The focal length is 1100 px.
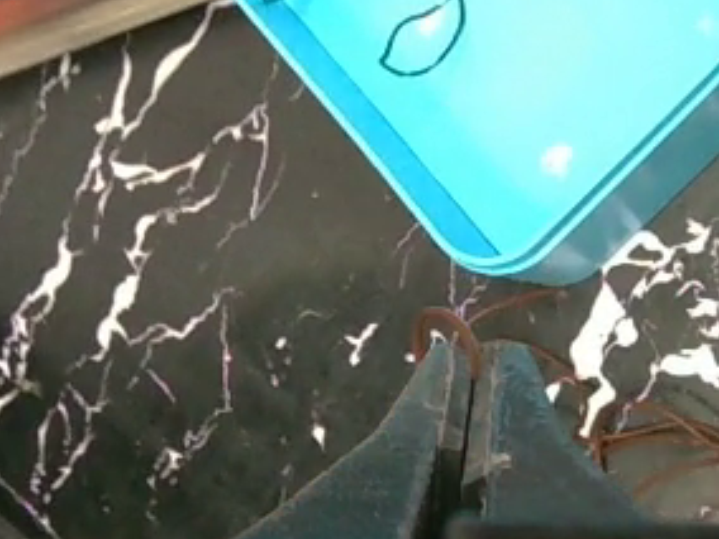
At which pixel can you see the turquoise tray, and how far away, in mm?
[677, 29], 327 mm

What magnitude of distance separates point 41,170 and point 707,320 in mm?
267

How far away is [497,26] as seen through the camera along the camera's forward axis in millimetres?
357

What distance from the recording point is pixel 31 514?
1.445 feet

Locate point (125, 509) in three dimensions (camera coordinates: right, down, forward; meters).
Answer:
(-0.082, 0.087, 0.418)

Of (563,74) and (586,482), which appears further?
(563,74)

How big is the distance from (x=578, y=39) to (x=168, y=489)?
0.215 meters

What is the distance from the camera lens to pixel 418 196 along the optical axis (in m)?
0.317

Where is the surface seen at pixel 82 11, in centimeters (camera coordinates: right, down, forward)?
(-9.9, -9.4, 41.7)

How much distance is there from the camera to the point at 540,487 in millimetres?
91

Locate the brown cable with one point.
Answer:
[692, 433]

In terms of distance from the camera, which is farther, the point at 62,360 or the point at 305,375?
the point at 62,360

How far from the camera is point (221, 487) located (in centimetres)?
39.9

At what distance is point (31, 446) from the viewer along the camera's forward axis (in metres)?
0.443

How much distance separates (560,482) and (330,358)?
29.0 cm

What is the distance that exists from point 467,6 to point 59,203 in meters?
0.181

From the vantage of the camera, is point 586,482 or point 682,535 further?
point 586,482

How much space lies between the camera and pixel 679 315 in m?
0.322

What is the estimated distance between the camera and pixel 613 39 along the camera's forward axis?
13.26 inches
